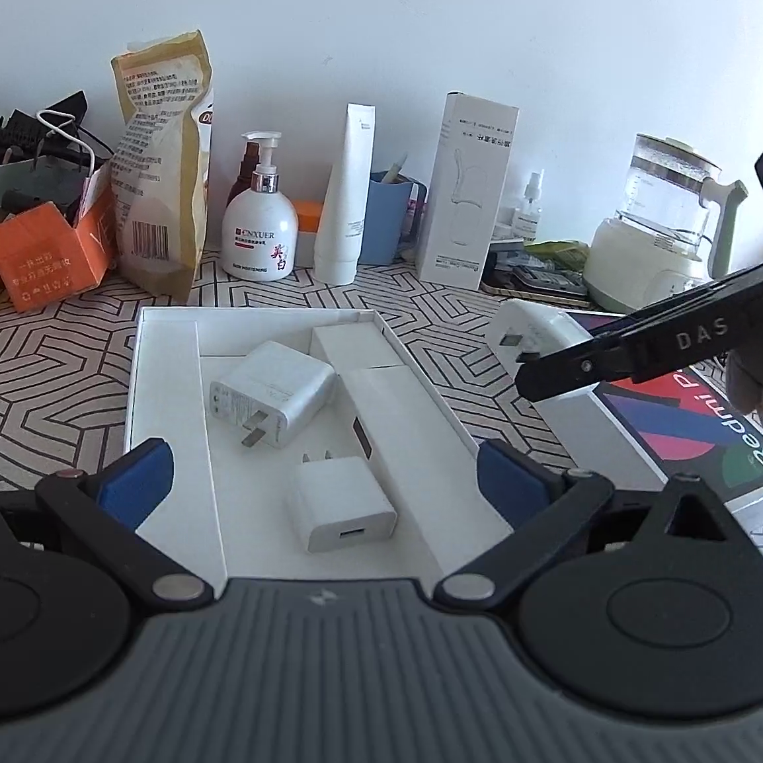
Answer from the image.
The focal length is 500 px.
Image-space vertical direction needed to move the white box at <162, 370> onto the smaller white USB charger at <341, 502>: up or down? down
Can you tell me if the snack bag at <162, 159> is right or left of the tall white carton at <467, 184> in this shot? left
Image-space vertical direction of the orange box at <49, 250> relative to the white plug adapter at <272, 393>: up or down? up
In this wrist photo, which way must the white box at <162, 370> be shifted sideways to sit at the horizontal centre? right
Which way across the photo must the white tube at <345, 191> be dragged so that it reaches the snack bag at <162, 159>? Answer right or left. left
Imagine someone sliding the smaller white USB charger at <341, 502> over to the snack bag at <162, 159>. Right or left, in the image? left
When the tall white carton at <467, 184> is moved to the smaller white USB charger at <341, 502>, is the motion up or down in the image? down
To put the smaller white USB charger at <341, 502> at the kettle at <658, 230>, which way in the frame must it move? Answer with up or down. up
